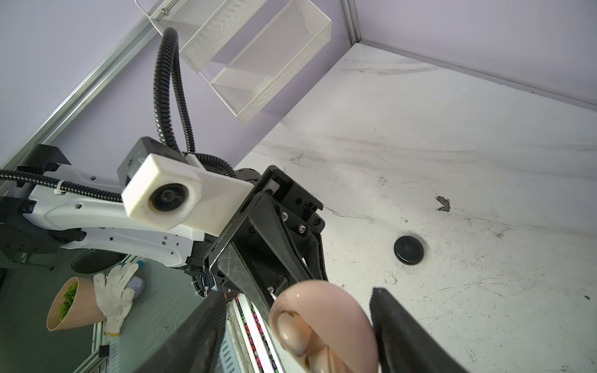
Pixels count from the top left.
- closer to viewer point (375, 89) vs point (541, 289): Point (541, 289).
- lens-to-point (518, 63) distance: 42.8 cm.
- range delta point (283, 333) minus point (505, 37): -32.3 cm.
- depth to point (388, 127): 53.0 cm.
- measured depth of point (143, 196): 11.2 cm.
